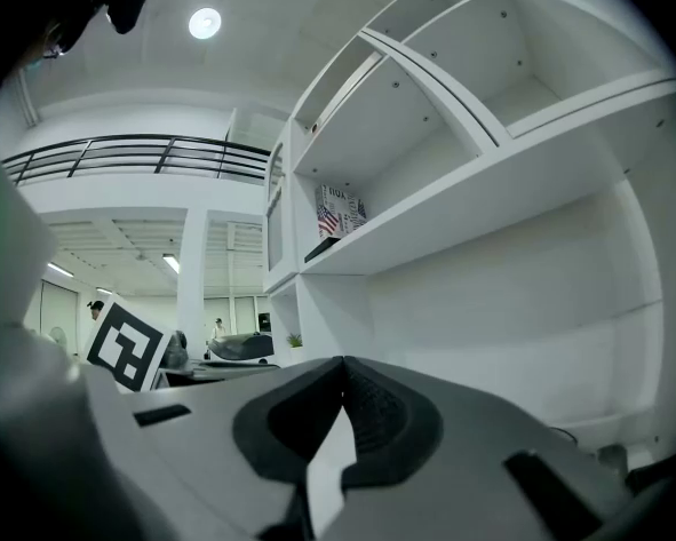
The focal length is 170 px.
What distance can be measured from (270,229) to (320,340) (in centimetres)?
44.8

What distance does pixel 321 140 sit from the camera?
1.255 ft

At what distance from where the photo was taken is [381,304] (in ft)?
1.863

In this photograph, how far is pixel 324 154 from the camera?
431mm

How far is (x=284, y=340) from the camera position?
1.923ft

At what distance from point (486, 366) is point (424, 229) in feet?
1.189

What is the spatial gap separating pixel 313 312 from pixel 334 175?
16.67 inches

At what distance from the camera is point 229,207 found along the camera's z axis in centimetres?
178.0

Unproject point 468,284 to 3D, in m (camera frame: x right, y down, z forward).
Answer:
(0.307, 0.032, 0.349)

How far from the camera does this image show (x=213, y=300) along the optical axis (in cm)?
422.1

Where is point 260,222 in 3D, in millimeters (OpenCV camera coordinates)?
(-993, -614, 2071)

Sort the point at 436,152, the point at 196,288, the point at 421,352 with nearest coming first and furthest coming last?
the point at 436,152, the point at 421,352, the point at 196,288

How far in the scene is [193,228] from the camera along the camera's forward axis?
1526mm

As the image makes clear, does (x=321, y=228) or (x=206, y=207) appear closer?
(x=321, y=228)

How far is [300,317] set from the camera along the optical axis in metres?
0.382

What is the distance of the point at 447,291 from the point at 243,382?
456 millimetres

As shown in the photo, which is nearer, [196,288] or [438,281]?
[438,281]

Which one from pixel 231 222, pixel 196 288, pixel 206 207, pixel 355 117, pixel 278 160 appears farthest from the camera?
pixel 231 222

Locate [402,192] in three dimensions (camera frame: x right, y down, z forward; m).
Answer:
(0.182, -0.223, 0.453)

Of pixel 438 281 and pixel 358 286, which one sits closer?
pixel 438 281

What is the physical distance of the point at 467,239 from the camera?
31.3 centimetres

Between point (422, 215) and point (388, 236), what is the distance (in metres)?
0.065

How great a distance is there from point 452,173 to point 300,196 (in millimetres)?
414
